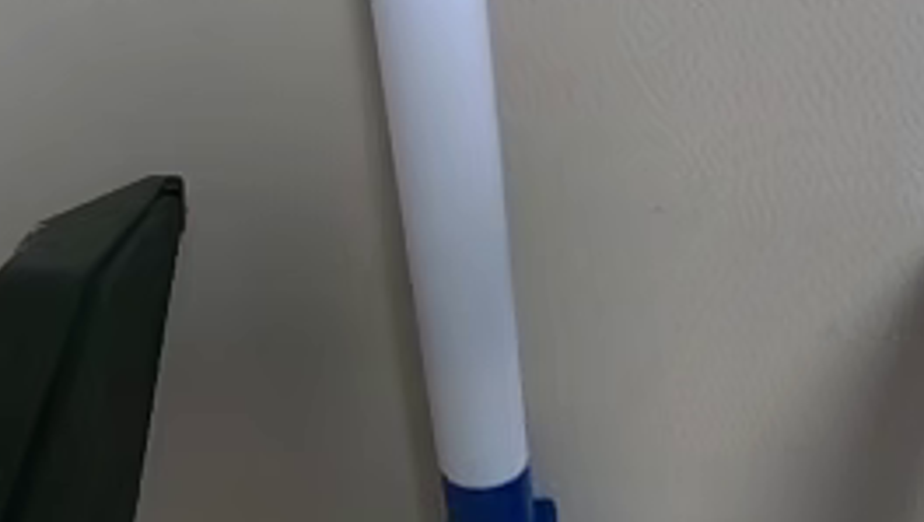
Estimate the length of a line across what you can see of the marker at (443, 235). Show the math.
Physical size ≈ 1.0 cm
Endpoints: (402, 241), (510, 228)
Size in pixels = √((510 − 402)² + (241 − 228)²) = 109 px
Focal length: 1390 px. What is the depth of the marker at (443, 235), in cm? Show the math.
Distance from the camera = focal length × physical size / size in pixels = 1390 × 1.0 / 109 = 12.8 cm
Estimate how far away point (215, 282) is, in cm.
13.6
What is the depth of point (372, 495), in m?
0.15
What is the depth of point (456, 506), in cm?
14.5
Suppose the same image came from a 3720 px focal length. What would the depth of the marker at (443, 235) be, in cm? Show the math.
Distance from the camera = focal length × physical size / size in pixels = 3720 × 1.0 / 109 = 34.1 cm
